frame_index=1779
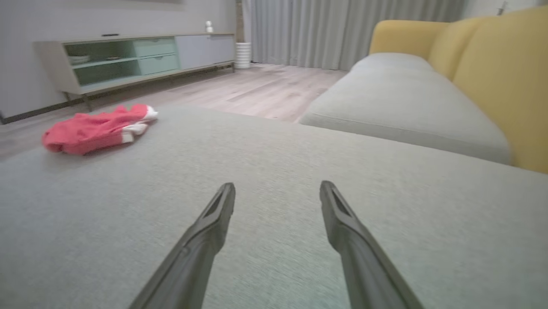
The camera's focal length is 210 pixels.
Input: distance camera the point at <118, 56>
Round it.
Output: 1.9 metres
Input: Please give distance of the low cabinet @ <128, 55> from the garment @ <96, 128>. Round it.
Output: 2.1 metres
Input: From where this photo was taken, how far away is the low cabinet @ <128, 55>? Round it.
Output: 1.9 metres
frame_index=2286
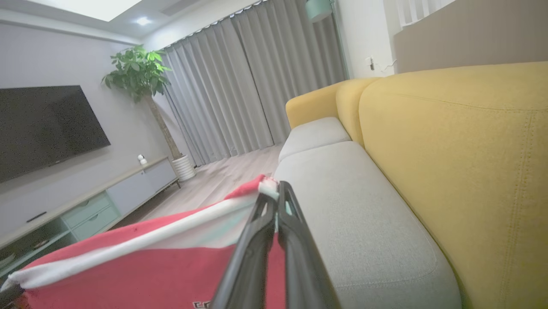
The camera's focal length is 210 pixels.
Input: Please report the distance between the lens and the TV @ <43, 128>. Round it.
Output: 1.9 metres
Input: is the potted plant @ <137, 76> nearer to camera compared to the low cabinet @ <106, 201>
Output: no
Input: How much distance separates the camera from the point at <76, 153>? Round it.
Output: 2.1 metres
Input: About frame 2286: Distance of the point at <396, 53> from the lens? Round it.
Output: 1.4 metres
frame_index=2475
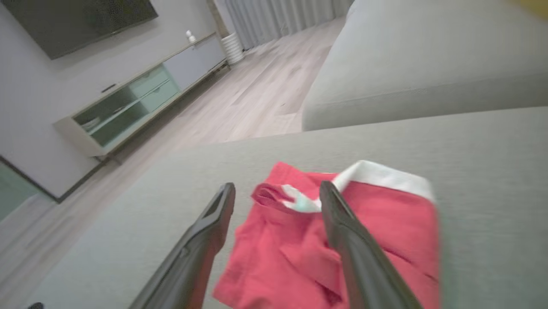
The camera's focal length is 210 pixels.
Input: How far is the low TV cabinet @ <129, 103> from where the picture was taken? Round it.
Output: 2.0 metres
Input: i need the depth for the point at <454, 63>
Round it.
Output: 0.4 metres
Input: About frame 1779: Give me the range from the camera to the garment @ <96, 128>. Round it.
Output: 0.3 metres
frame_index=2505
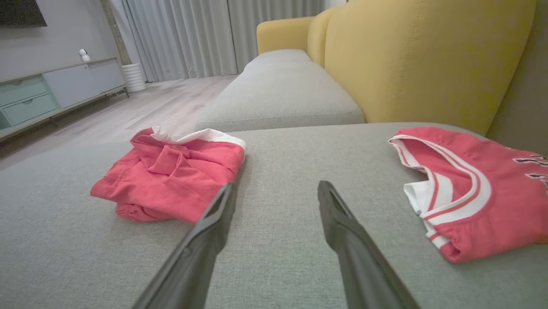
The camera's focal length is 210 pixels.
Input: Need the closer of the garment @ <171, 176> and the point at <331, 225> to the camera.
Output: the point at <331, 225>
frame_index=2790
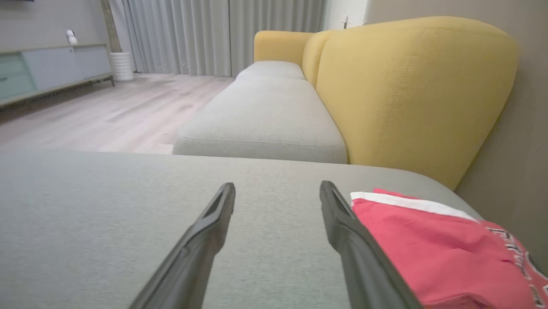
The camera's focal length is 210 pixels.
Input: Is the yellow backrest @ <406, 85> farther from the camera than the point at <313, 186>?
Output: yes
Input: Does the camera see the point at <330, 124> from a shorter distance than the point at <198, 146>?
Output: no
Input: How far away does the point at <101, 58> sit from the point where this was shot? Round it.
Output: 2.4 metres
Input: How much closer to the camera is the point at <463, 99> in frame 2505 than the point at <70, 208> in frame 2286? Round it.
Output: 1.2 metres
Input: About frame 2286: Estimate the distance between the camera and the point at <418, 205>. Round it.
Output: 0.6 metres
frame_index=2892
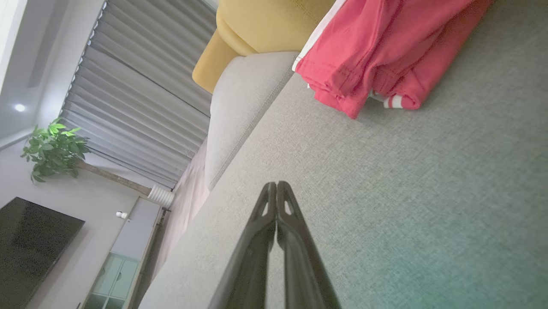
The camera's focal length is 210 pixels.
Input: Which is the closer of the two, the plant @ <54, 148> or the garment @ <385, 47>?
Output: the garment
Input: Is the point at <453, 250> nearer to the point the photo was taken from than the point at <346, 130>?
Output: yes
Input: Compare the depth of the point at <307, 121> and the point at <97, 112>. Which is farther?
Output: the point at <97, 112>
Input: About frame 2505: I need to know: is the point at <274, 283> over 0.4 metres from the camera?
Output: no
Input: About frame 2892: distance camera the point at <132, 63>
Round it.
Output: 3.1 metres
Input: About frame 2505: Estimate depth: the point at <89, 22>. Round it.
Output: 2.5 metres
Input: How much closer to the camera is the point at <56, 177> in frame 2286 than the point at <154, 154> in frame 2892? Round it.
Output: 1.9 metres
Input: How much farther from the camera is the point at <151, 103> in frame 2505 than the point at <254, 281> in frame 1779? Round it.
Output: 2.3 metres
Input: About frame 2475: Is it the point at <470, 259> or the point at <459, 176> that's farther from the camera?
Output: the point at <459, 176>
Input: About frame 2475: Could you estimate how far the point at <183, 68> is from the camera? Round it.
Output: 2.3 metres
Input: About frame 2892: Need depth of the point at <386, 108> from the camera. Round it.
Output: 0.2 metres
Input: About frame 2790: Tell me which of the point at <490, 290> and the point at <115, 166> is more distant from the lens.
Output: the point at <115, 166>
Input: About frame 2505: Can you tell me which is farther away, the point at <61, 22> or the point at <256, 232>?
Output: the point at <61, 22>
